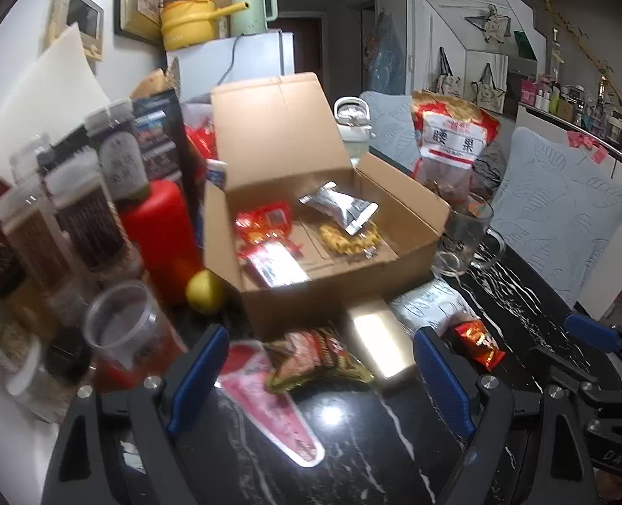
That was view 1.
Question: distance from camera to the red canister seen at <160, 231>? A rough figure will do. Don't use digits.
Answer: twenty-six centimetres

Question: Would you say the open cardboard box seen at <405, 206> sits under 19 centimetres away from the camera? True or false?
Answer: false

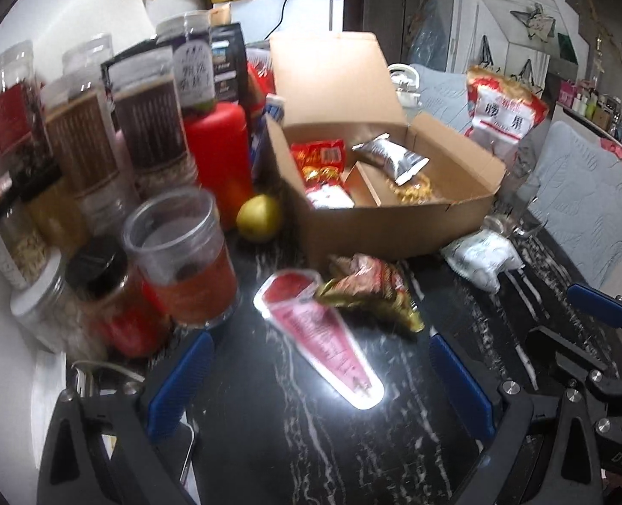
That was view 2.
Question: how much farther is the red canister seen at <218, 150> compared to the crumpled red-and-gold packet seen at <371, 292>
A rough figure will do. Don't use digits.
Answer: four centimetres

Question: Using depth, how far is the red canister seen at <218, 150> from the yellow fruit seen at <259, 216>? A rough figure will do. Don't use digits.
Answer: nine centimetres

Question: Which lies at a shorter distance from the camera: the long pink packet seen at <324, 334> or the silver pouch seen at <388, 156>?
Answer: the long pink packet

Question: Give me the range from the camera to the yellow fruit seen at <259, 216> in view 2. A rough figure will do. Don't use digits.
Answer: twenty-eight centimetres

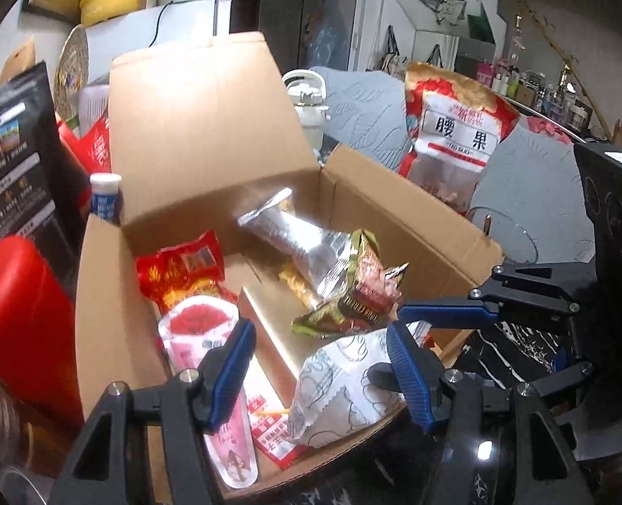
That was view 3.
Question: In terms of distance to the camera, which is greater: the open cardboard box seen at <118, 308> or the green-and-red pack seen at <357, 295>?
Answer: the green-and-red pack

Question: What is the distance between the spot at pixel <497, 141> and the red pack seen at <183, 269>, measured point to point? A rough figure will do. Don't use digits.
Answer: forty-one centimetres

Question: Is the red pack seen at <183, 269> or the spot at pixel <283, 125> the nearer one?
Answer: the red pack seen at <183, 269>

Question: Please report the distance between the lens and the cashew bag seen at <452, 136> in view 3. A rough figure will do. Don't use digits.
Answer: twenty-eight centimetres

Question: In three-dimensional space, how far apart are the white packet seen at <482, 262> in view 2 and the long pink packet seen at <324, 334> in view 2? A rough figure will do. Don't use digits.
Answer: nineteen centimetres

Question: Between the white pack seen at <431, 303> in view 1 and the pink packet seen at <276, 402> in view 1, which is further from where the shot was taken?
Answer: the white pack

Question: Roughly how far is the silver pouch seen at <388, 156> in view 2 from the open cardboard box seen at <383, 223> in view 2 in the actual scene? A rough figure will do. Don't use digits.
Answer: seventeen centimetres

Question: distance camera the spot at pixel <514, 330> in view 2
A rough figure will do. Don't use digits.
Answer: twenty-two centimetres

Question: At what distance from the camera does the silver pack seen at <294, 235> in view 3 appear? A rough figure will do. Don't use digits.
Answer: twenty-four centimetres

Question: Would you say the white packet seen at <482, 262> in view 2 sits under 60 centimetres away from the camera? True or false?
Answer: true

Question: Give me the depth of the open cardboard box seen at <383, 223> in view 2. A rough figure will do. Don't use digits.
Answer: twenty-four centimetres

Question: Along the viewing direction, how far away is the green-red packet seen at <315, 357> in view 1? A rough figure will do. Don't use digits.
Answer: twenty-two centimetres

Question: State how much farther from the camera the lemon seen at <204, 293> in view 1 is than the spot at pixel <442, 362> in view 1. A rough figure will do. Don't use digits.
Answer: twenty-one centimetres

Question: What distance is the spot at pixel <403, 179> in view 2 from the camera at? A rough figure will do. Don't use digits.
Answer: thirty-five centimetres

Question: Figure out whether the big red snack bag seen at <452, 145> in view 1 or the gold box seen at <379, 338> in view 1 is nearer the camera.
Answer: the gold box

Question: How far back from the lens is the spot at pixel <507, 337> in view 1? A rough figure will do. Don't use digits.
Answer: twenty-six centimetres

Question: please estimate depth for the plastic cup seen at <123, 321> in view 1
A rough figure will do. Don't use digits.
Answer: twenty-one centimetres

